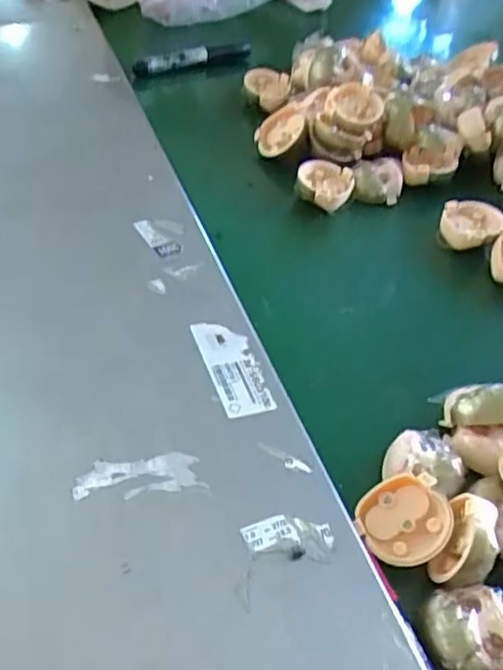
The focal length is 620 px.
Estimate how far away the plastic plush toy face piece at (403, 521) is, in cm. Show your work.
Opposite edges: (354, 521), (453, 521)
Actual span ≈ 5.5 cm
Span in the image = 453 - 354 = 99 px
Distance from the camera = focal length · actual span / span in the image = 620 · 5.5 / 99 = 34.4 cm
